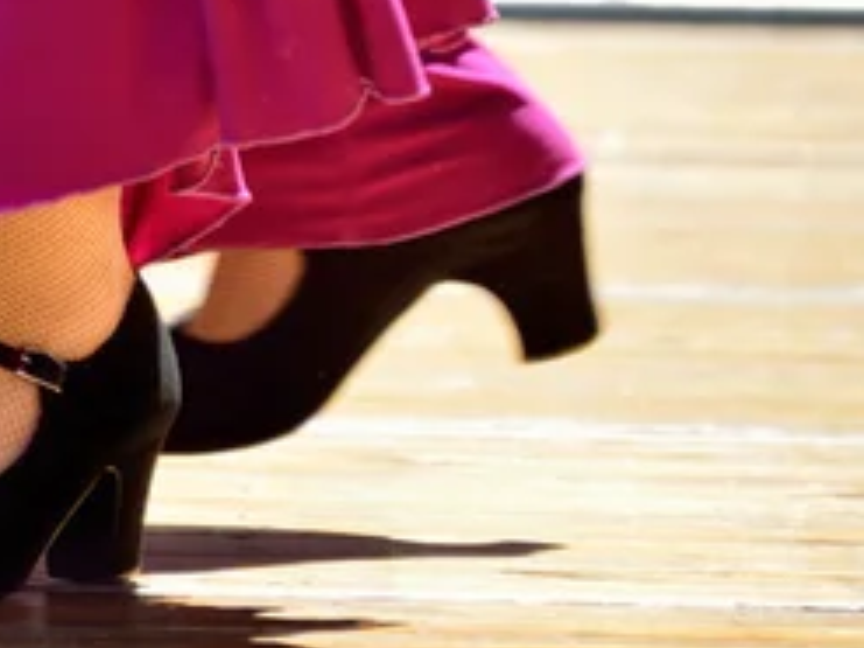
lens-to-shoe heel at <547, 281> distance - 3.25 meters
